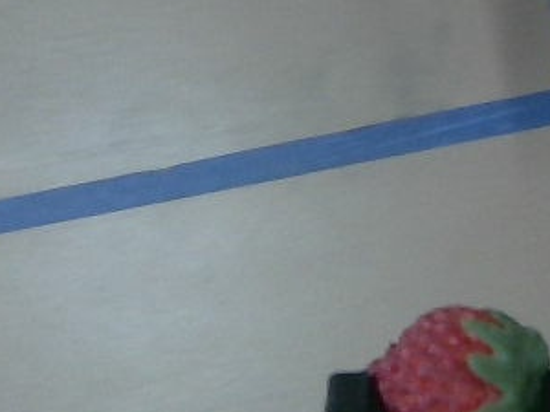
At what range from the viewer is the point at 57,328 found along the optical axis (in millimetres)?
265

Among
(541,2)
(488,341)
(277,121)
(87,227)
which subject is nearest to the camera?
(488,341)

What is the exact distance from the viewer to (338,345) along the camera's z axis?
0.255 meters

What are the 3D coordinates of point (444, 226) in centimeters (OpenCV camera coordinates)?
(4.7, 0.6, 23.5)

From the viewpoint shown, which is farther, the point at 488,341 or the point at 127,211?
the point at 127,211

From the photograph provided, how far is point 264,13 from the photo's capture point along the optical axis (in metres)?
0.219

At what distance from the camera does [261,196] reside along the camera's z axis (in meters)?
0.240

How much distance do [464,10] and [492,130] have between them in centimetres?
3.4

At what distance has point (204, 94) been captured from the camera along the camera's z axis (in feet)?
0.755

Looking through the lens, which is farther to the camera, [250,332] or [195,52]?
[250,332]

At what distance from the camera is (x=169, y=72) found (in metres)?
0.229

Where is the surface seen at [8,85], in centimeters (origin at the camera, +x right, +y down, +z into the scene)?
(-7.1, -3.3, 23.7)

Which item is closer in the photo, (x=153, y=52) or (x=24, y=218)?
(x=153, y=52)

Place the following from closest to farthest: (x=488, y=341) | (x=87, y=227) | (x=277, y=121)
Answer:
(x=488, y=341), (x=277, y=121), (x=87, y=227)

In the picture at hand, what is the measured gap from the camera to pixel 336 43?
219 millimetres

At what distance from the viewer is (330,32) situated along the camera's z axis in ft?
0.717

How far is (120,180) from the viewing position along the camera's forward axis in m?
0.243

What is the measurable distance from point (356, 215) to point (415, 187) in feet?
0.060

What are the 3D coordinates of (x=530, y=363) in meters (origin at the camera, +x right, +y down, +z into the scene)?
(0.043, 0.027, 0.144)

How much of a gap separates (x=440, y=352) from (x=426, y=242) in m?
0.099

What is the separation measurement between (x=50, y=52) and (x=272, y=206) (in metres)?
0.072

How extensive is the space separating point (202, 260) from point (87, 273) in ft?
0.110

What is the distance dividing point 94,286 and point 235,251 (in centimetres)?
4.3
